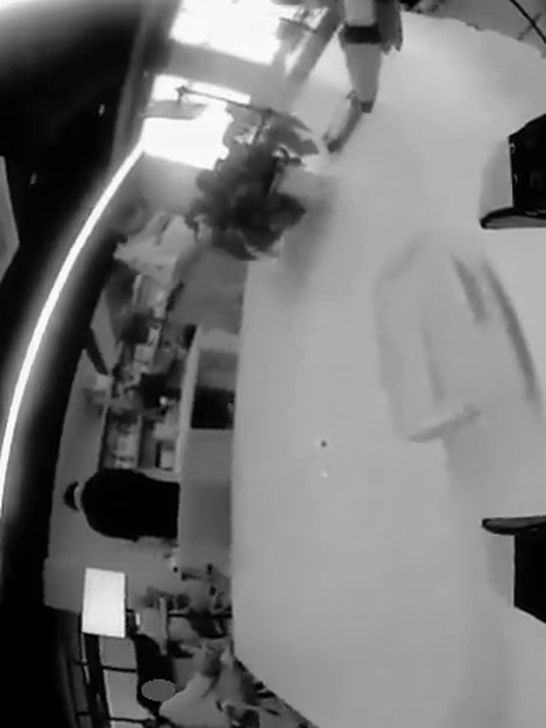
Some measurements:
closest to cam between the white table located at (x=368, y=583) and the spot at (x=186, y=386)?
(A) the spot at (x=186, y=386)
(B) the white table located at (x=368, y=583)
B

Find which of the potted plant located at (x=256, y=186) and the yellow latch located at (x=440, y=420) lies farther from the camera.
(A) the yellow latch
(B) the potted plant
B

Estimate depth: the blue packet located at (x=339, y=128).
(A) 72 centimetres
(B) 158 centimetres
A

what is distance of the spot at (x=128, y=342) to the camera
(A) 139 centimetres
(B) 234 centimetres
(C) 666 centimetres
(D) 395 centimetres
D

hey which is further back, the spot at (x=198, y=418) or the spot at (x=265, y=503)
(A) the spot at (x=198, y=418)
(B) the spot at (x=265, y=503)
A

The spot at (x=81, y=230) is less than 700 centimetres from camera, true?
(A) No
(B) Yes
B

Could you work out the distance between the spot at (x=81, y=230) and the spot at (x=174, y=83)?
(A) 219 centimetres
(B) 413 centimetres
A

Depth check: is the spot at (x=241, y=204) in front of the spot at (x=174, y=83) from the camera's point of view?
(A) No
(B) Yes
B

